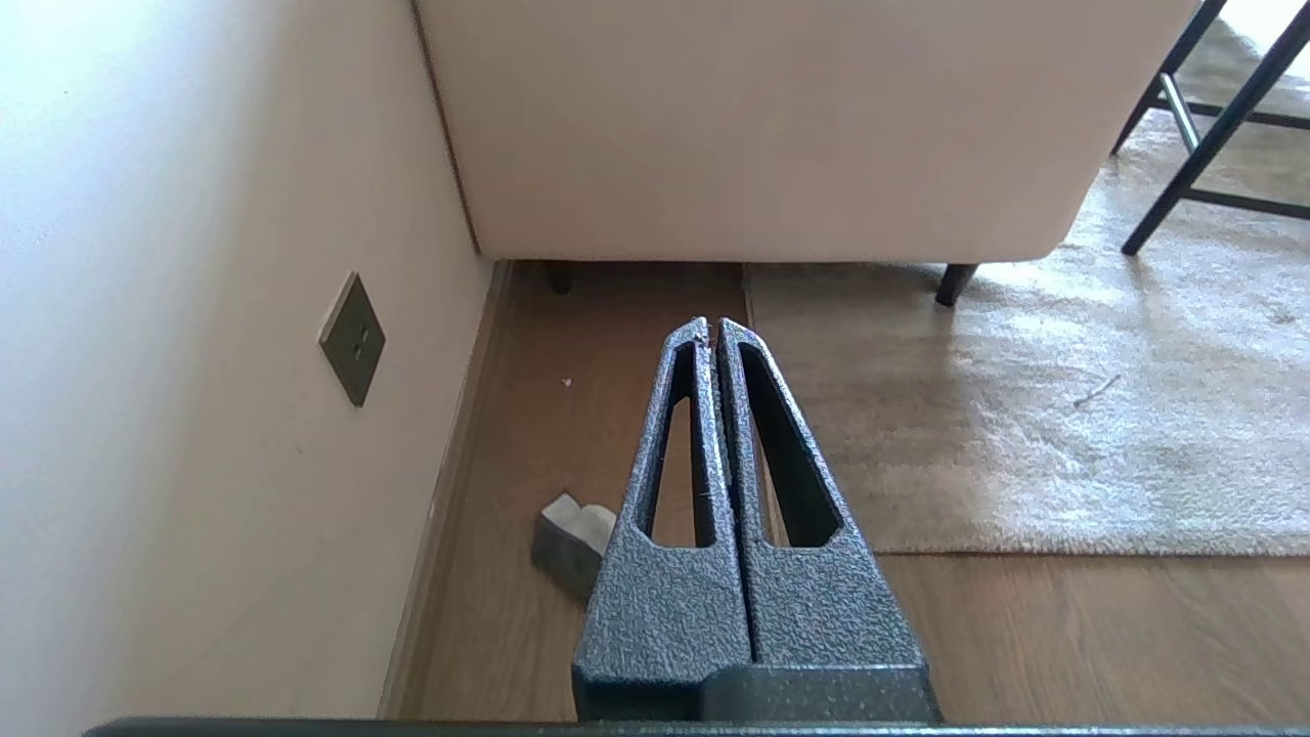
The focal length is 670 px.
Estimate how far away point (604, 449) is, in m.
0.93
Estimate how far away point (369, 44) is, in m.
0.59
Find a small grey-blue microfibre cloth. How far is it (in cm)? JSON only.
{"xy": [574, 537], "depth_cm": 80.9}
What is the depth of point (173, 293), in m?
0.35
